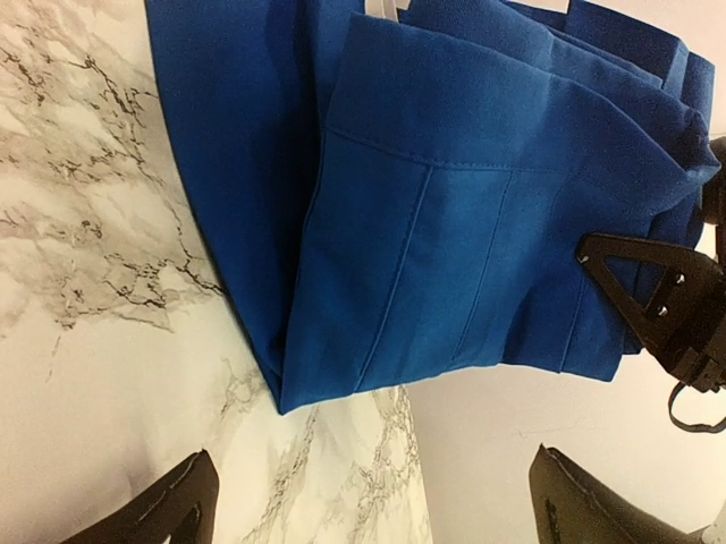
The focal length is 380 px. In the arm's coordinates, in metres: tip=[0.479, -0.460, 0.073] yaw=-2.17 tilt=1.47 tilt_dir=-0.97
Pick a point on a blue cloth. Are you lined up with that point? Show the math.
Blue cloth: pixel (449, 146)
Going straight down, the gripper lands at: (180, 477)
Gap right in the picture: about -0.037 m (measured in the arm's xy plane; from this camera angle, the point appears right of the landing spot)
Gap up in the picture: about 0.093 m
Picture right, in the arm's axes = (cos(yaw), sin(yaw)) = (cos(-2.17), sin(-2.17)) = (-0.564, -0.826)
Picture up, in the arm's axes = (-sin(yaw), cos(yaw)) = (0.826, -0.564)
Move = gap right * picture right + gap up * picture up = -0.037 * (-0.564, -0.826) + 0.093 * (0.826, -0.564) = (0.098, -0.022) m
Goal = tip + move = (0.479, -0.460) + (0.098, -0.022) = (0.577, -0.482) m
Length of the move = sqrt(0.098^2 + (-0.022)^2) = 0.100 m
Lined up (within 0.02 m)? 0.100 >= 0.02, so no
